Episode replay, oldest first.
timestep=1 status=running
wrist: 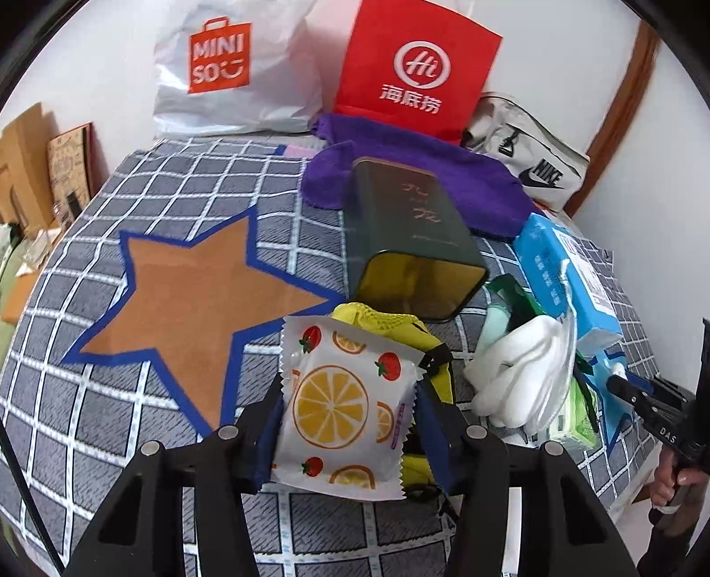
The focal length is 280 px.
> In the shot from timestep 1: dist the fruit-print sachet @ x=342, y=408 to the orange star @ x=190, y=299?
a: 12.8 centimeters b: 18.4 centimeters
a
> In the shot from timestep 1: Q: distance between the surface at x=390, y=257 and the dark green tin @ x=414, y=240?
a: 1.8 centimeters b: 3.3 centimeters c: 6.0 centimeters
a
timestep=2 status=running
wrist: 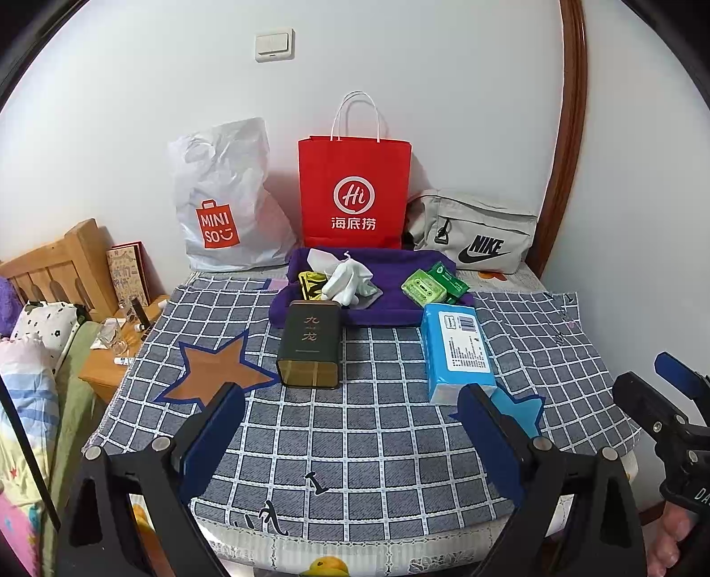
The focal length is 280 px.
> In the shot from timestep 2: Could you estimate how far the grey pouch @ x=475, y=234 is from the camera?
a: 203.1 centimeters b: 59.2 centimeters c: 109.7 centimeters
b
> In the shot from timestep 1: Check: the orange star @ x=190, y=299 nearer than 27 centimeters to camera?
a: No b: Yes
b
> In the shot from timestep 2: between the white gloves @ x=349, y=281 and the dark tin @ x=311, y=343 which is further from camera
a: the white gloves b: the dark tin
a
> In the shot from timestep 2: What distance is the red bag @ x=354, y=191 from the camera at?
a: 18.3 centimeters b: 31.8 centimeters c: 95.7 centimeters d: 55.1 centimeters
d
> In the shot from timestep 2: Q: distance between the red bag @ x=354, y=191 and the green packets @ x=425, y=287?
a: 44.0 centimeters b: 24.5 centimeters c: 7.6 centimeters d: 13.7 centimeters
b
